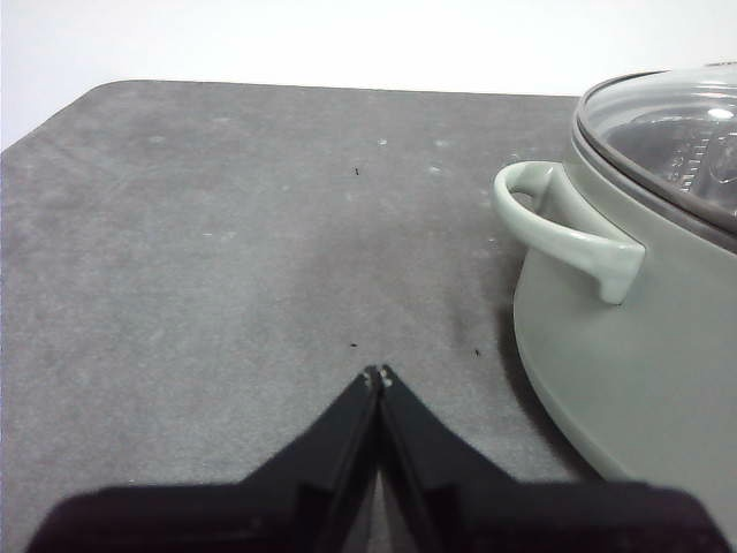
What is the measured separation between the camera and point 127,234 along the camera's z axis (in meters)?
0.395

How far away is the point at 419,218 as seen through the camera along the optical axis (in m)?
0.436

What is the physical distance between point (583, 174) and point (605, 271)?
0.158ft

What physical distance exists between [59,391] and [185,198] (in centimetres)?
21.5

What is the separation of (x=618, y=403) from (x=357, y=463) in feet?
0.475

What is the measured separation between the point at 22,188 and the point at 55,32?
35.1 cm

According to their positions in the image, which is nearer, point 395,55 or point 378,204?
point 378,204

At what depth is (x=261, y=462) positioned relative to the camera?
0.242 metres

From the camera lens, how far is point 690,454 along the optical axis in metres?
0.181

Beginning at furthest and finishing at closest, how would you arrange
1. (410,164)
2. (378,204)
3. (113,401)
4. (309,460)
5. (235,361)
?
(410,164), (378,204), (235,361), (113,401), (309,460)

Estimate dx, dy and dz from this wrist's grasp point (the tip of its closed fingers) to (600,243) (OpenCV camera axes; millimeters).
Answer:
(76, -38, 46)

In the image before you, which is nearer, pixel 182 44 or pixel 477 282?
pixel 477 282

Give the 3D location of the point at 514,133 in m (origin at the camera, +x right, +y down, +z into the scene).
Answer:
(0.160, -0.168, 0.611)

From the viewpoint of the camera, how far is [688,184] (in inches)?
11.73

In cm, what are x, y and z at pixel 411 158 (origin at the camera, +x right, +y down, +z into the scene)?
(3.5, -12.2, 53.6)

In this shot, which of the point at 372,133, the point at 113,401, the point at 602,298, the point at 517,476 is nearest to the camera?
the point at 602,298

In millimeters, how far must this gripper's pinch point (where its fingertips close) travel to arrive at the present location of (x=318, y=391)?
151

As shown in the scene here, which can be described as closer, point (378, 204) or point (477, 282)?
point (477, 282)

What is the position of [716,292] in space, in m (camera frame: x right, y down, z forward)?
(0.103, 0.005, 0.160)

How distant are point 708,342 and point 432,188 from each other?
1.108 feet

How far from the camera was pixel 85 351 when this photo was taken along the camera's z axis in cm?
29.3

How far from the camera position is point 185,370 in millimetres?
285

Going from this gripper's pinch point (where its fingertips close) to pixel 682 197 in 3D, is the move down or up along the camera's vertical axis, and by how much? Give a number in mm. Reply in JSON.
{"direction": "up", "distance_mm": 52}

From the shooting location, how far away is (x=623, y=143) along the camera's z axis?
272 mm

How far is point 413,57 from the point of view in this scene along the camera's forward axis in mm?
710

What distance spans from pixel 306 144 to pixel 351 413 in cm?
49.0

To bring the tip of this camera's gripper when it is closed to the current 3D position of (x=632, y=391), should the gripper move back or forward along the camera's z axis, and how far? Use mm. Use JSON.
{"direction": "forward", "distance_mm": 62}
